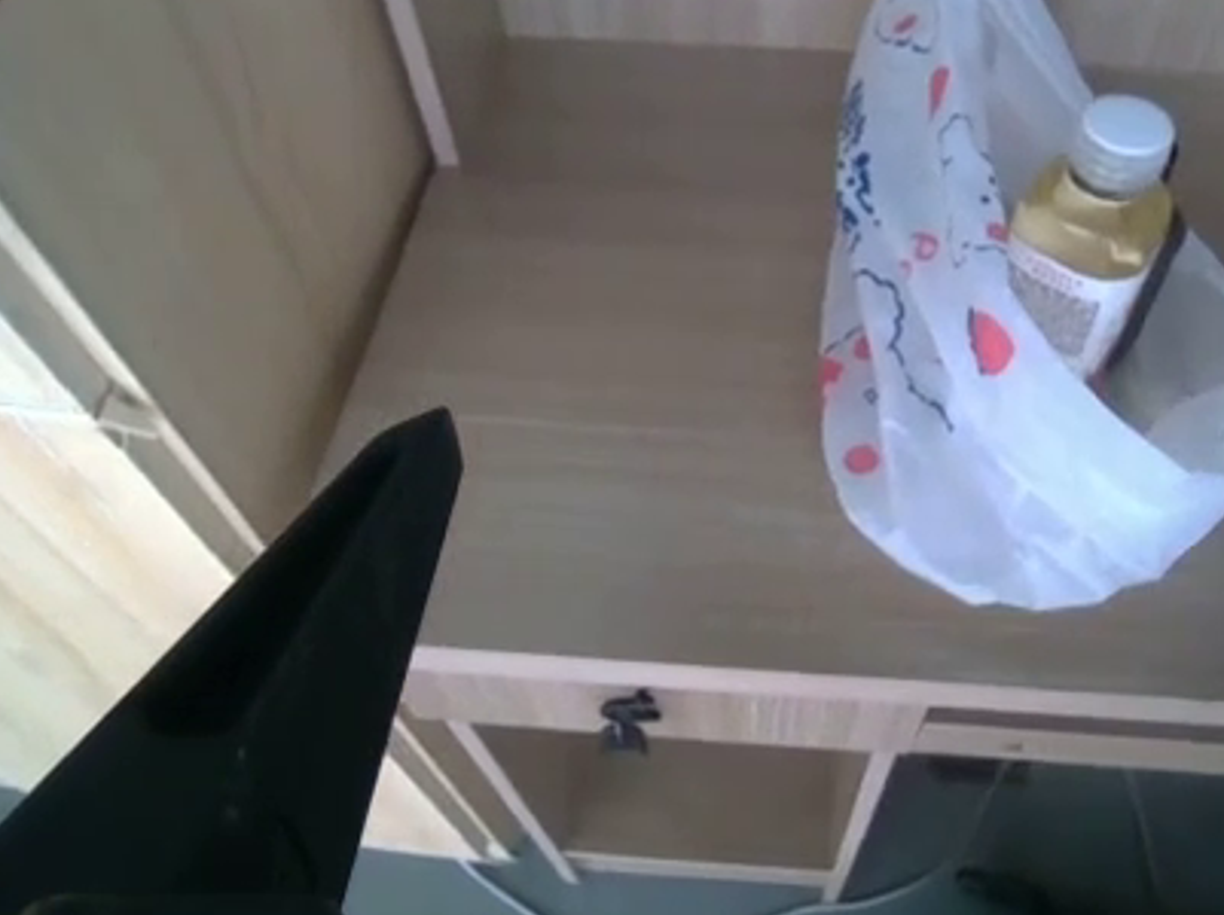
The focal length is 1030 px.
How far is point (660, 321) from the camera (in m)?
0.586
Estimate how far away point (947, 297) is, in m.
0.439
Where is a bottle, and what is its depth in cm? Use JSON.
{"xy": [1094, 215], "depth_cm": 42.8}
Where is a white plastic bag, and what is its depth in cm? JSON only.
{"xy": [1033, 501], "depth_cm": 43.0}
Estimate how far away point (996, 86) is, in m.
0.592
